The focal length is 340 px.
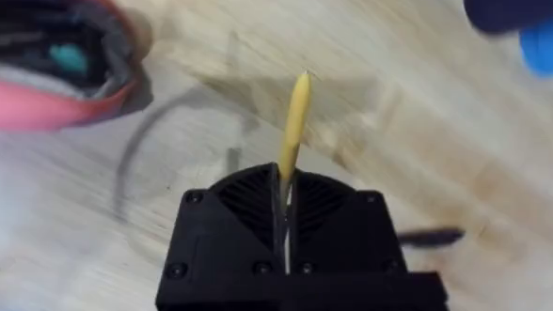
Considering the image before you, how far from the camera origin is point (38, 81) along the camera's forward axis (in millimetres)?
192

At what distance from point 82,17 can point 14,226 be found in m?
0.174

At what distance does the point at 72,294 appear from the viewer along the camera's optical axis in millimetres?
292

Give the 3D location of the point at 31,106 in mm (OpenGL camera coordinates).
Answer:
(-141, 28, -199)

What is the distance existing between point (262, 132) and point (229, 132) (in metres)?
0.029

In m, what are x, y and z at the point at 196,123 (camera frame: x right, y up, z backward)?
(-0.068, 0.027, -0.290)

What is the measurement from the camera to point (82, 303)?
0.294m

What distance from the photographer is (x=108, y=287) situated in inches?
11.67

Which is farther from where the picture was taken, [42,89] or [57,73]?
[57,73]

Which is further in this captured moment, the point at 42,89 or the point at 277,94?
the point at 277,94

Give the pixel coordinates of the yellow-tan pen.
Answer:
(296, 125)

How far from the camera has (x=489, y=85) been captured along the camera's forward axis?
0.335 meters

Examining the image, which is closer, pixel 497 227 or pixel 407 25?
pixel 407 25

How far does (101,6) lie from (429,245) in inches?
13.48

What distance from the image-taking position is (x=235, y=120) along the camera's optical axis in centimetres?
29.6

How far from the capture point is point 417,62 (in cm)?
31.8

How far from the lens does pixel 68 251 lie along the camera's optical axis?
0.286m

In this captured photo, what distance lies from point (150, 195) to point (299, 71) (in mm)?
166
